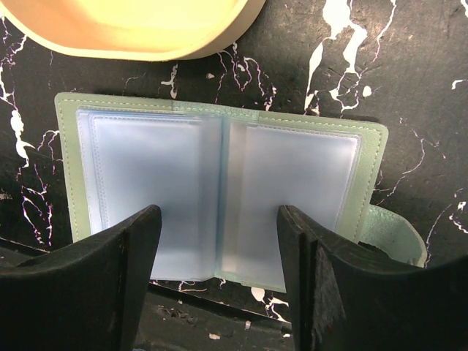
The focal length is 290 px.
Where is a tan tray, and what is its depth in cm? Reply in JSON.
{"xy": [137, 29], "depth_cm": 13.3}
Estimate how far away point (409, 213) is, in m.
0.14
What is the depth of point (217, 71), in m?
0.14
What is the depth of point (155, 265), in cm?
16.8
